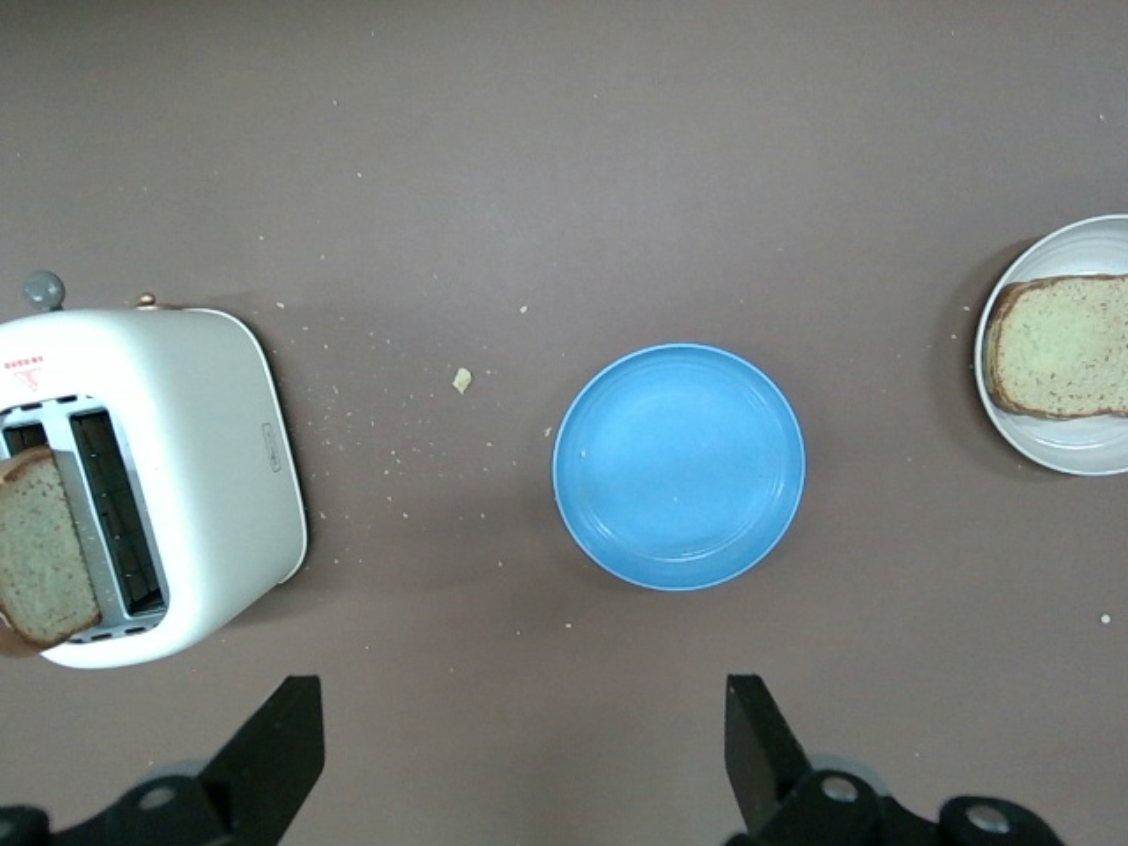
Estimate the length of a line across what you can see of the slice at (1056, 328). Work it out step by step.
Real span ≈ 10.7 cm
Opposite edges: (1056, 277), (1056, 418)
Span in the image = 418 - 277 = 141 px
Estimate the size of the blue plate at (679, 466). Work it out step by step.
Real span ≈ 19.8 cm
Opposite edges: (554, 467), (804, 467)
Span in the image = 804 - 554 = 250 px
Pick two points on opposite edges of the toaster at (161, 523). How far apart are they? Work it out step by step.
Real span ≈ 21.1 cm
Opposite edges: (115, 310), (188, 646)
Span in the image = √((188 - 115)² + (646 - 310)²) = 344 px
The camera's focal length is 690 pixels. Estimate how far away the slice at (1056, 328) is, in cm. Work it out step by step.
Distance from the camera = focal length × real span / span in the image = 690 × 10.7 / 141 = 52.4 cm
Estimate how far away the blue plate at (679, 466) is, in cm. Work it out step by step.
Distance from the camera = focal length × real span / span in the image = 690 × 19.8 / 250 = 54.6 cm
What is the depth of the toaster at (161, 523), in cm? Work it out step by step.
Distance from the camera = focal length × real span / span in the image = 690 × 21.1 / 344 = 42.3 cm
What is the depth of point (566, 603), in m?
0.579
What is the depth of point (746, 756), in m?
0.131
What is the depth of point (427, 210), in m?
0.533
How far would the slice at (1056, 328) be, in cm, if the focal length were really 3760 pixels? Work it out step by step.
Distance from the camera = focal length × real span / span in the image = 3760 × 10.7 / 141 = 285.3 cm
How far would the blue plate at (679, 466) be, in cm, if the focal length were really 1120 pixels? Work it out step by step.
Distance from the camera = focal length × real span / span in the image = 1120 × 19.8 / 250 = 88.7 cm
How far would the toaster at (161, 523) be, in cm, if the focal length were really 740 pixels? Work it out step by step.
Distance from the camera = focal length × real span / span in the image = 740 × 21.1 / 344 = 45.4 cm
